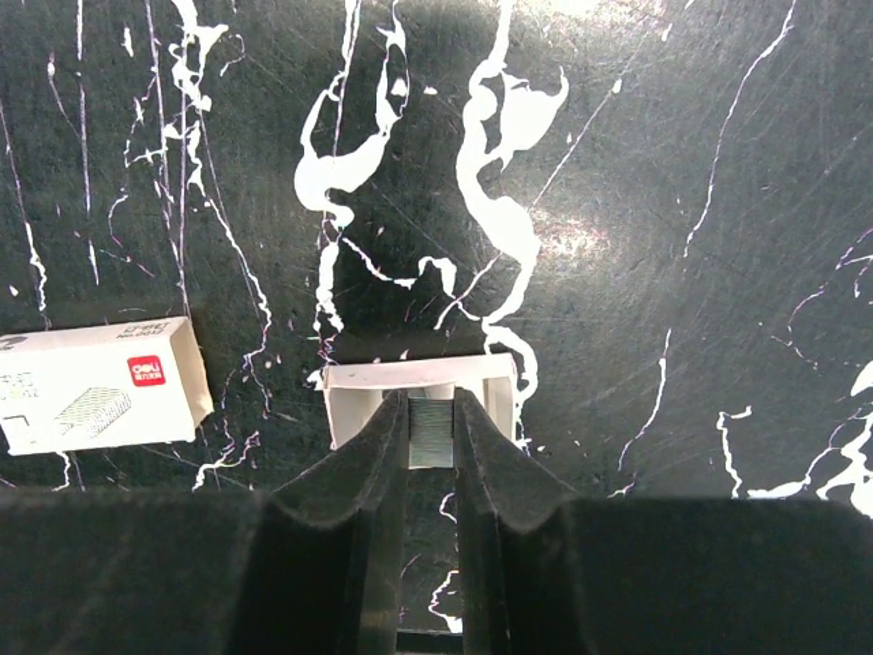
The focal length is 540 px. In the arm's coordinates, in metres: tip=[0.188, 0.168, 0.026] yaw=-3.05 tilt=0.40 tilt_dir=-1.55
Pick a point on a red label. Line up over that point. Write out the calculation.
Red label: at (146, 371)
Going straight down, the gripper lands at: (431, 398)
Error right in the image ≈ -0.074 m
Error up in the image ≈ 0.014 m
Image right, in the arm's axes = (cos(yaw), sin(yaw)) = (cos(-3.05), sin(-3.05)) = (-0.996, -0.091)
Image up, in the arm's axes = (-sin(yaw), cos(yaw)) = (0.091, -0.996)
Move = error right × image right + error up × image up = -0.074 × (-0.996, -0.091) + 0.014 × (0.091, -0.996) = (0.075, -0.007) m
Goal = tip + move = (0.188, 0.168) + (0.075, -0.007) = (0.263, 0.161) m
Length of the move = √(0.075² + (-0.007)²) = 0.075 m
Already lined up (within 0.02 m)? 0.075 ≥ 0.02, so no
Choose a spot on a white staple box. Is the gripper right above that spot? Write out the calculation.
White staple box: at (107, 385)
Going straight down, the gripper lands at: (431, 398)
Error right in the image ≈ -0.084 m
Error up in the image ≈ 0.011 m
Image right, in the arm's axes = (cos(yaw), sin(yaw)) = (cos(-3.05), sin(-3.05)) = (-0.996, -0.091)
Image up, in the arm's axes = (-sin(yaw), cos(yaw)) = (0.091, -0.996)
Move = error right × image right + error up × image up = -0.084 × (-0.996, -0.091) + 0.011 × (0.091, -0.996) = (0.085, -0.003) m
Goal = tip + move = (0.188, 0.168) + (0.085, -0.003) = (0.273, 0.165) m
Length of the move = √(0.085² + (-0.003)²) = 0.085 m
Lined up (within 0.02 m)? 0.085 ≥ 0.02, so no
